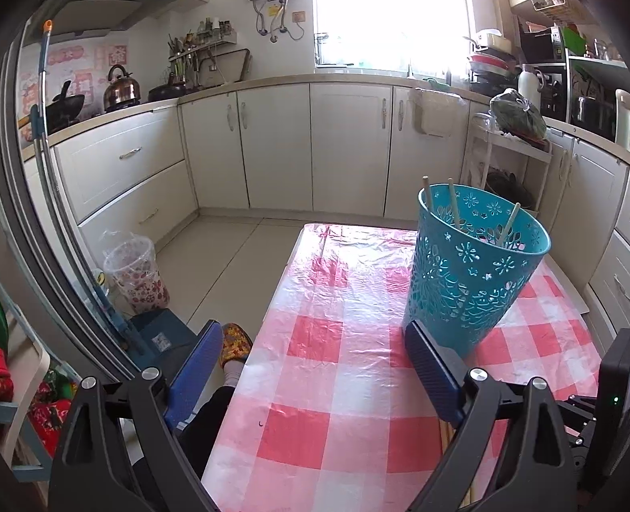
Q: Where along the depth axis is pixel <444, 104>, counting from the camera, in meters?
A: 0.729 meters
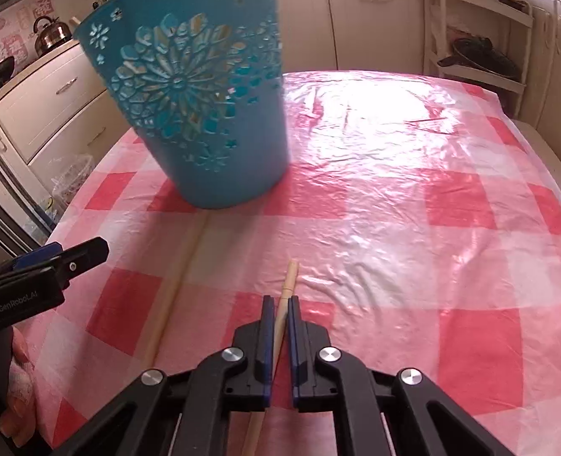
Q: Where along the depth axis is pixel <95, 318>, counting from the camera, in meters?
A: 0.143 meters
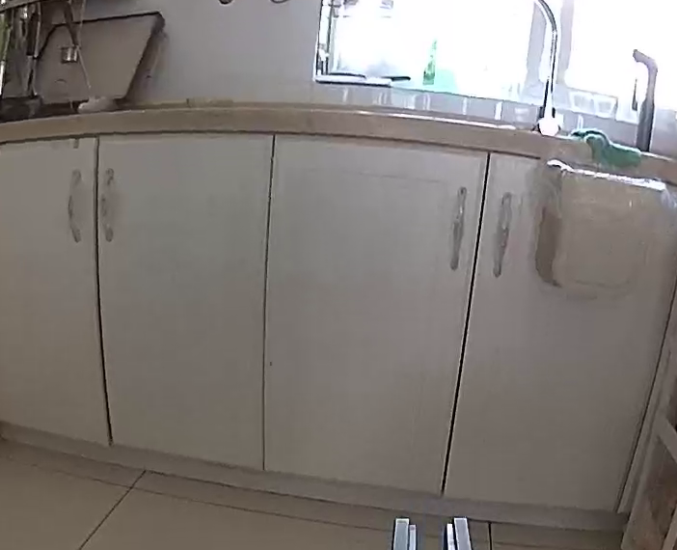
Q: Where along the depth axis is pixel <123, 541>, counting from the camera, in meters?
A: 1.026 meters
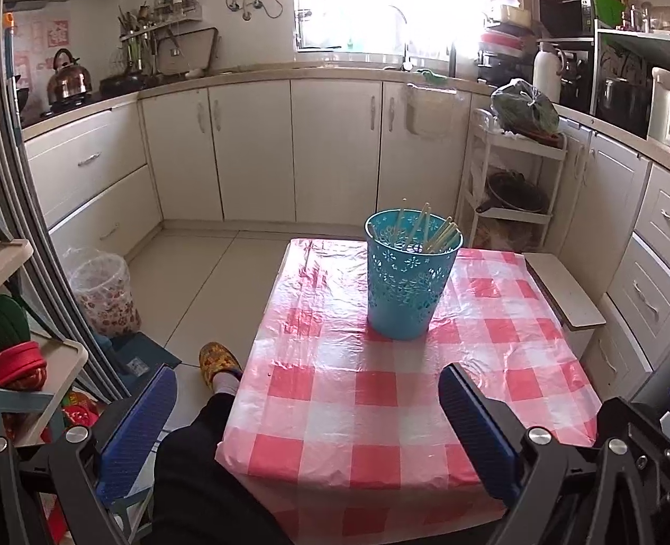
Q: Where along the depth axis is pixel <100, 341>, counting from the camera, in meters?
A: 0.646 meters
